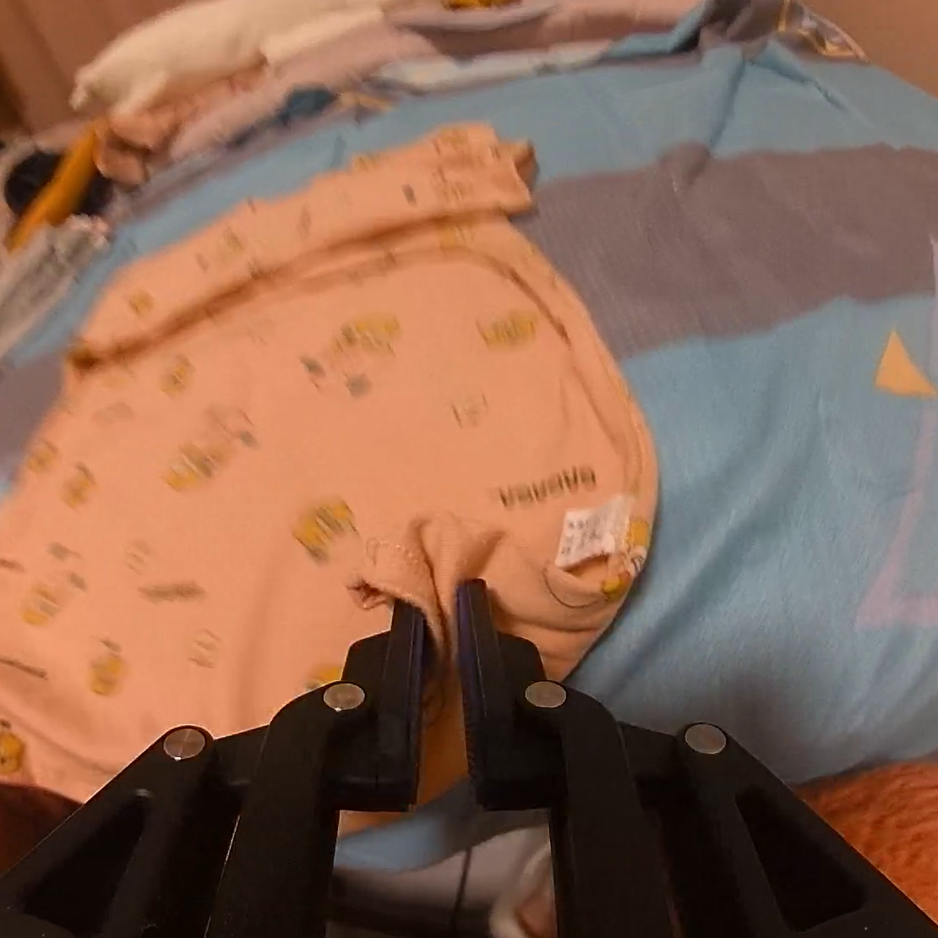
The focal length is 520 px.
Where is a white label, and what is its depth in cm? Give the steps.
Pixel: (593, 532)
Endpoints: (559, 542), (628, 521)
Apparent span = √((628 - 559)² + (542 - 521)²) = 72 px
Real span ≈ 2.0 cm
Depth = focal length · real span / apparent span = 520 · 2.0 / 72 = 14.4 cm
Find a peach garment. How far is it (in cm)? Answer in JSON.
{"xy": [349, 399], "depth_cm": 20.9}
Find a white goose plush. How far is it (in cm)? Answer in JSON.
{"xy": [279, 33], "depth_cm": 60.8}
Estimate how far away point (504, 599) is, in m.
0.124
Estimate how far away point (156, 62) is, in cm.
56.3
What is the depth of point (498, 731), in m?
0.072
